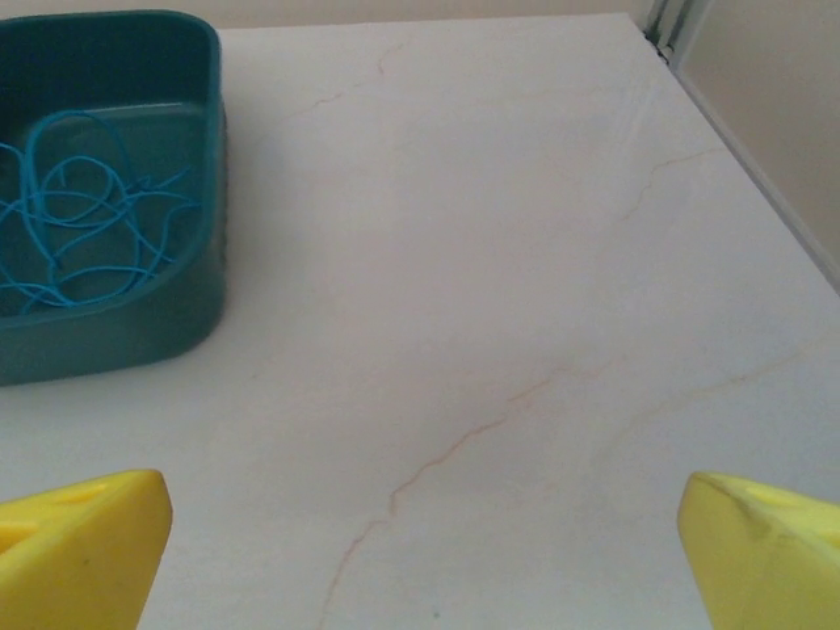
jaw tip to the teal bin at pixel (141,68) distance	38 centimetres.
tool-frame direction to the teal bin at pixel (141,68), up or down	Up.
